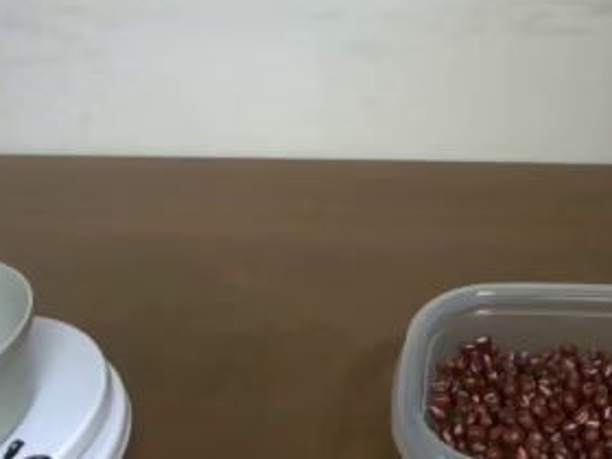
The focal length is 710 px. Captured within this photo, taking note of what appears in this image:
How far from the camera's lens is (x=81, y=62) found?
64.7 cm

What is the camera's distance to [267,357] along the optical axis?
40.0cm

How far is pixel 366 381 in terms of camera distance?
374mm

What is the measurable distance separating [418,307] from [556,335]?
133mm

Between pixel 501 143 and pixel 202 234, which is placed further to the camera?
pixel 501 143

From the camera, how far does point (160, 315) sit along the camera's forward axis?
446 mm

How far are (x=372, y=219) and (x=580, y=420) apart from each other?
0.942ft

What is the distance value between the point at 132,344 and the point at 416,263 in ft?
0.60

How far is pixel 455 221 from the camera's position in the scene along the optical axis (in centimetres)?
51.6

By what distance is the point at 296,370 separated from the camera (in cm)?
38.8

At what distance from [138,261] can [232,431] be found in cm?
18.9

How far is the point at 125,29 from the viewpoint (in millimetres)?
624

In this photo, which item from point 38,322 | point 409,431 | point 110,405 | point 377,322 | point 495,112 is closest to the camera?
point 409,431

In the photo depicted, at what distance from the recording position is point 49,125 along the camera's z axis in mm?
683

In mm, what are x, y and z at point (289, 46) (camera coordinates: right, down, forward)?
(-11, -151, 600)

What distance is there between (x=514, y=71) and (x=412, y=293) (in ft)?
0.78

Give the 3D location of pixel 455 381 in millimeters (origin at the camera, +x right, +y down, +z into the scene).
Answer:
(63, 63, 290)

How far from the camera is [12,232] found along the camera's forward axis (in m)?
0.56

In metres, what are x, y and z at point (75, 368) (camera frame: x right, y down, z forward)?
(-0.103, 0.064, 0.344)

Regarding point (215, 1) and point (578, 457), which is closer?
point (578, 457)

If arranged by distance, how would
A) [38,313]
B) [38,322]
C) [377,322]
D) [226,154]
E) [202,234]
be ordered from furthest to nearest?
[226,154] > [202,234] > [38,313] > [377,322] > [38,322]

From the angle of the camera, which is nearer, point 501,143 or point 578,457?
point 578,457

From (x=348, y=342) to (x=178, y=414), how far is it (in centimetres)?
9.9
